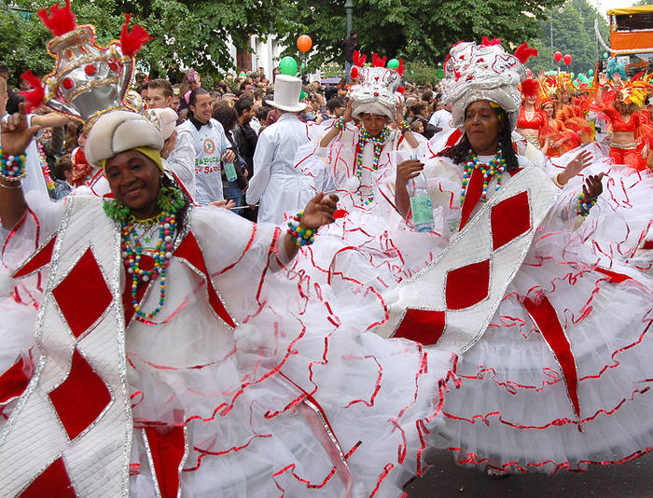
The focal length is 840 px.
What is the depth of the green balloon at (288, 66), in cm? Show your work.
Edge pixels: (277, 67), (298, 67)
True size ≈ 21.9 cm
Size in the image = 298 − 277 = 21 px
Depth = focal length × true size / size in the image = 840 × 21.9 / 21 = 876.0 cm
